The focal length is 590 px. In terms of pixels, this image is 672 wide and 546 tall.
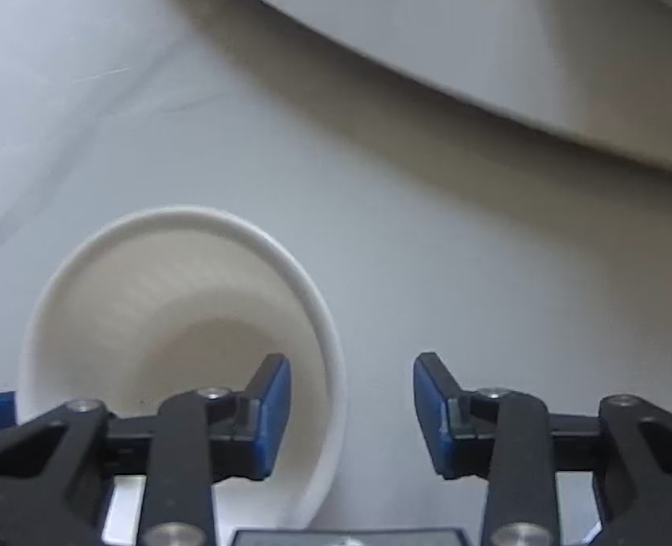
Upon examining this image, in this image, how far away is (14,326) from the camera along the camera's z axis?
249 mm

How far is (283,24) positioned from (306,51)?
20mm

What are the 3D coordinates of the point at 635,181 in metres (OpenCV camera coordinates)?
(0.108, -0.032, 0.192)

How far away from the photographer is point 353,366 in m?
0.206

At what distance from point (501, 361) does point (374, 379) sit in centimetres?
4.4

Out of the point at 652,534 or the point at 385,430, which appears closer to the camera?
the point at 652,534

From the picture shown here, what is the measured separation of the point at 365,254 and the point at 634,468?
0.151m

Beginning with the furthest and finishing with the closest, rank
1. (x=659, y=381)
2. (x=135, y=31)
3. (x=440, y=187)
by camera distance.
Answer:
(x=135, y=31), (x=440, y=187), (x=659, y=381)

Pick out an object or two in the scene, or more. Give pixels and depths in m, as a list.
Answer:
- bowl (180,309): 0.212 m

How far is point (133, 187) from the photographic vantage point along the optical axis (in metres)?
0.247

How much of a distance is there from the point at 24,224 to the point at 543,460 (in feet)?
0.862

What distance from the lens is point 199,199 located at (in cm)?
23.7

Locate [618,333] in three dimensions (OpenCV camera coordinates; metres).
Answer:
(0.095, 0.022, 0.184)

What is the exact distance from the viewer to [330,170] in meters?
0.224

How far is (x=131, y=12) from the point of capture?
27.4 centimetres

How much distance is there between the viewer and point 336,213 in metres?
0.220

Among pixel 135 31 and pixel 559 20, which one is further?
pixel 135 31

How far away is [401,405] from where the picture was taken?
199 mm
